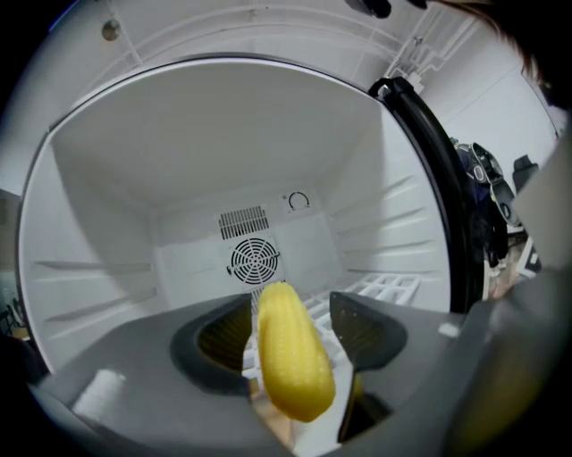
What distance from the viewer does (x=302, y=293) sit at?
254 millimetres

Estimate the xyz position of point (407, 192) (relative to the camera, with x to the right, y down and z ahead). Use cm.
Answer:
(15.2, -4.6, 13.5)

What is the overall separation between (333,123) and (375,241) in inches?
7.45

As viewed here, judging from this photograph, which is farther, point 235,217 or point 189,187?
point 235,217

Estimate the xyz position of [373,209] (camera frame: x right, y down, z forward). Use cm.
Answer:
(13.3, -3.0, 19.1)

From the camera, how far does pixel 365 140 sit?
0.545 feet

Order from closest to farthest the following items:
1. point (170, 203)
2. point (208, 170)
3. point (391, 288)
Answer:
point (391, 288), point (208, 170), point (170, 203)

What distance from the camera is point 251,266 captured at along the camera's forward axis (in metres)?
0.232

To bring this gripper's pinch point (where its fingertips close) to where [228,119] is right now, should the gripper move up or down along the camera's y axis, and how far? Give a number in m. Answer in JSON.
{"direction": "up", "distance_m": 0.164}

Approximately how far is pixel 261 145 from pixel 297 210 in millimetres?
157

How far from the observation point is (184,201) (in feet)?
0.677

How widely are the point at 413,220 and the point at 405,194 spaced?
0.115ft

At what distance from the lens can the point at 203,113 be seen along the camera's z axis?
3.55 inches

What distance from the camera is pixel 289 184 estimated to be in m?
0.285

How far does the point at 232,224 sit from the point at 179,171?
12.6 cm

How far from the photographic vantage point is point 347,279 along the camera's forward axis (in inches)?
10.04

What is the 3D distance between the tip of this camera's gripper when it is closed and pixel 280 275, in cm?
14.2

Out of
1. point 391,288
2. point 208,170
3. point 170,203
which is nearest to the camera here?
point 391,288

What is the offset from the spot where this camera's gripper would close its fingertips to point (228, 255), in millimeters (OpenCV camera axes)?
(-115, -4, 117)

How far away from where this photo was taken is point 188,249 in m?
0.206

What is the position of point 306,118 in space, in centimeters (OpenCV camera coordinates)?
(2.1, -13.1, 13.4)

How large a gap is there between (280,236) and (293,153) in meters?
0.152

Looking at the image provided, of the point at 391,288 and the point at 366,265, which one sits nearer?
the point at 391,288

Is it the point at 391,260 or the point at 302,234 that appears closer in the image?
the point at 391,260

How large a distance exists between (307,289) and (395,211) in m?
0.210

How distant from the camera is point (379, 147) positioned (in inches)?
5.94

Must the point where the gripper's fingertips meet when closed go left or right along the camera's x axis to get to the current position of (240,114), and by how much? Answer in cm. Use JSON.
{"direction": "left", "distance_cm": 5.5}
